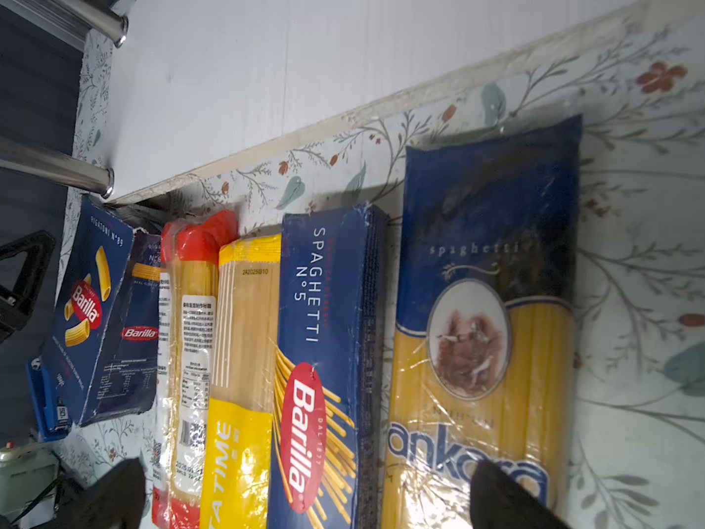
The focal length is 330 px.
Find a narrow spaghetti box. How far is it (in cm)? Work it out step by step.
Position in the image: (322, 483)
Edge pixels: (275, 397), (379, 402)
Apparent size = sqrt((379 - 275)^2 + (402 - 397)^2) = 104 px
Physical size ≈ 6.6 cm
Distance = focal length * physical size / apparent size = 330 * 6.6 / 104 = 20.9 cm
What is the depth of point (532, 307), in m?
0.15
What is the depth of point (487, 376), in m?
0.16
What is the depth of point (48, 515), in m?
0.51
